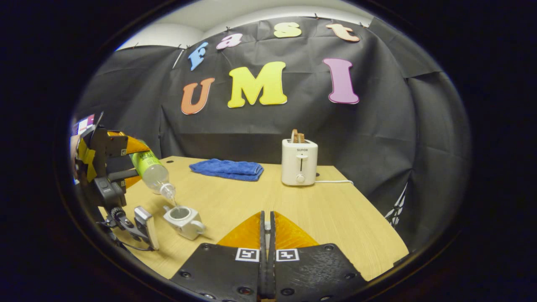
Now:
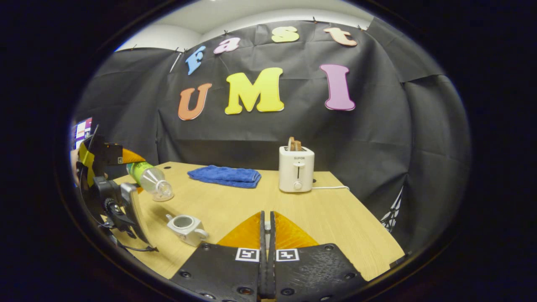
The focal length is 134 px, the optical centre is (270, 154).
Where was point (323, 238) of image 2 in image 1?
[326, 234]
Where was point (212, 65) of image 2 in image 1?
[214, 60]
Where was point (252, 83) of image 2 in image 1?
[255, 77]
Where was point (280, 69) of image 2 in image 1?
[283, 63]
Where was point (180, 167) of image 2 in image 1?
[182, 161]
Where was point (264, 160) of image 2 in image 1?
[267, 153]
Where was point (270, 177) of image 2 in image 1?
[272, 171]
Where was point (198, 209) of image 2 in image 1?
[198, 201]
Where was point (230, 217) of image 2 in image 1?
[230, 209]
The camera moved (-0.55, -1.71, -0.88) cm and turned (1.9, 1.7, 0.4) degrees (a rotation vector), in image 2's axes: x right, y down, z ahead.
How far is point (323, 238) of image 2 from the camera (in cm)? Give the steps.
In image 1: (326, 234)
Lens distortion: too large to triangulate
Depth by eye ≈ 22.0 cm
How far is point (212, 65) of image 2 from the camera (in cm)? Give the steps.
In image 1: (214, 60)
Lens distortion: too large to triangulate
Depth by eye ≈ 72.8 cm
